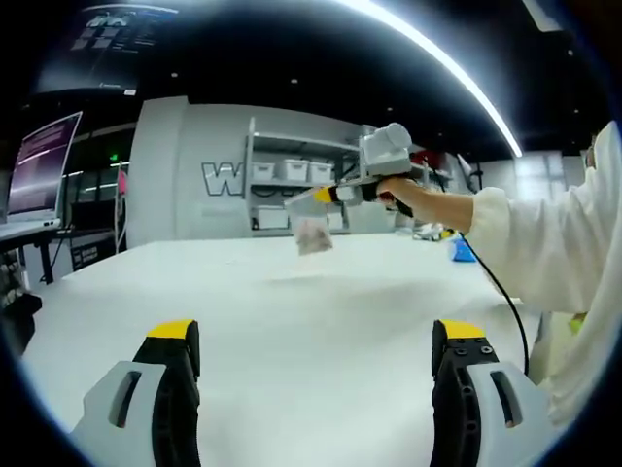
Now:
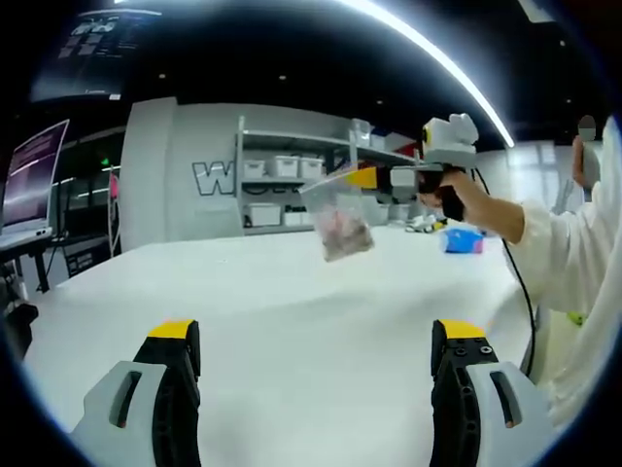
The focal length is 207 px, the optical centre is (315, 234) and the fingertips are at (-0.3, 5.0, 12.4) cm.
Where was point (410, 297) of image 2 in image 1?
[412, 300]
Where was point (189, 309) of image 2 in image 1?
[190, 308]
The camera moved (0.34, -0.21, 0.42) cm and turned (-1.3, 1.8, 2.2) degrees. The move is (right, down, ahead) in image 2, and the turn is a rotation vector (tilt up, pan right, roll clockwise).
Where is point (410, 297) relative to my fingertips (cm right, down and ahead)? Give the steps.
In image 1: (412, 300)
Lens distortion: too large to triangulate
Estimated depth ≈ 27.0 cm
Right of the camera ≈ 14.0 cm
Down from the camera ≈ 9.2 cm
From the fingertips = (right, down, depth) − fingertips = (14.0, 9.2, 27.0) − (-0.3, 5.0, 12.4) = (14.3, 4.2, 14.6) cm
Would closing now pinch that exact spot? no
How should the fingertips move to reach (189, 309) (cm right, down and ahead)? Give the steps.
In image 1: (190, 308)
Lens distortion: too large to triangulate
Estimated depth ≈ 23.4 cm
Right of the camera ≈ -17.5 cm
Down from the camera ≈ 10.5 cm
From the fingertips = (right, down, depth) − fingertips = (-17.5, 10.5, 23.4) − (-0.3, 5.0, 12.4) = (-17.2, 5.5, 11.0) cm
Would closing now pinch that exact spot? no
